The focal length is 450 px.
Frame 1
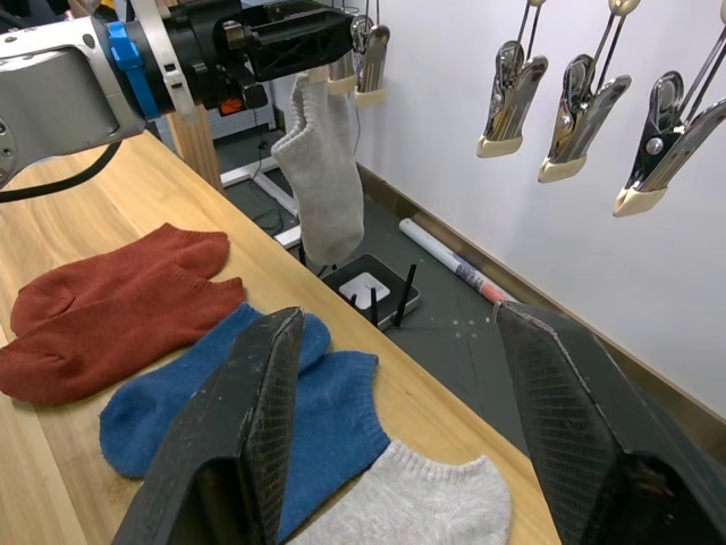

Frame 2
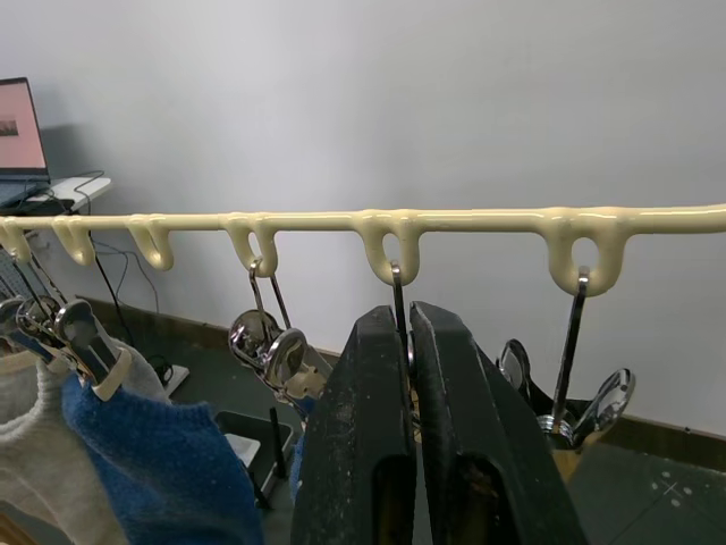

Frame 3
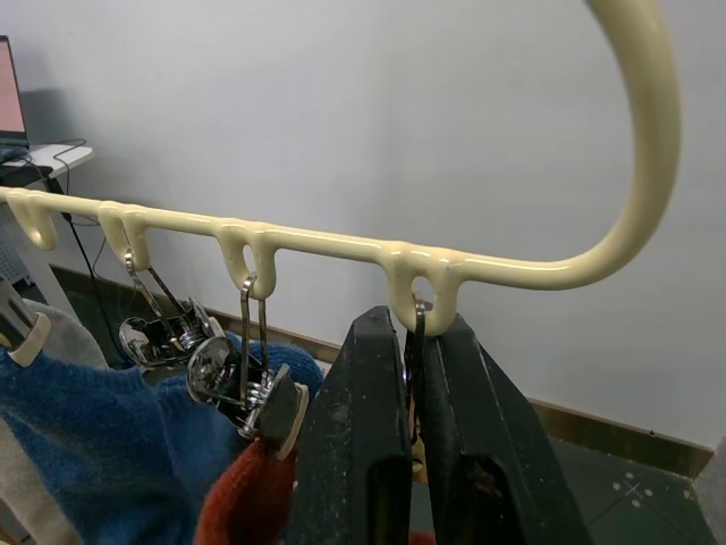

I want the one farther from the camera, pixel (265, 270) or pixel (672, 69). pixel (265, 270)
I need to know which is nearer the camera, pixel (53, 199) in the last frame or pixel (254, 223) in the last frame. pixel (254, 223) in the last frame
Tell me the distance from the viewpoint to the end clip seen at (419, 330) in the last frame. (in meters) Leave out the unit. 0.084
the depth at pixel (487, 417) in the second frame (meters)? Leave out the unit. 0.064
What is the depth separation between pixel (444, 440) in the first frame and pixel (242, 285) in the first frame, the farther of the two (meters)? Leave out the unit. 0.099
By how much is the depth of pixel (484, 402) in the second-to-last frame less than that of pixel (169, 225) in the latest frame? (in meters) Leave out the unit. 0.041
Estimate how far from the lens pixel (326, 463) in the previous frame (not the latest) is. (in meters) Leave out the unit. 0.061
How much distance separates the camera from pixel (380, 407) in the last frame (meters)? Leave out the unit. 0.066
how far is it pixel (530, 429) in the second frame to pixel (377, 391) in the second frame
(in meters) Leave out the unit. 0.023
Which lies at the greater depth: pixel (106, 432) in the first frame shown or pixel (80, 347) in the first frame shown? pixel (80, 347) in the first frame shown
